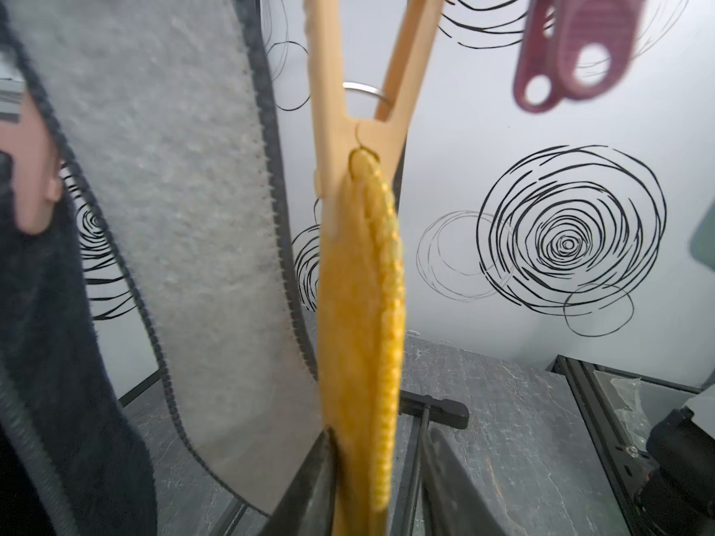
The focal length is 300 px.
So how far away from us is pixel <678, 111> in this picture? -> 439 millimetres
So how far away from us is pixel <260, 189> in this picture? -> 106 millimetres
So how far away from us is pixel <507, 519> in this picture? -> 351 millimetres
So how far away from us is pixel <640, 70> in this picture? -> 439 millimetres
So how far away from us is pixel <649, 112> in this picture? -> 450 millimetres
So how far away from us is pixel <662, 470> in this picture? -> 325 millimetres
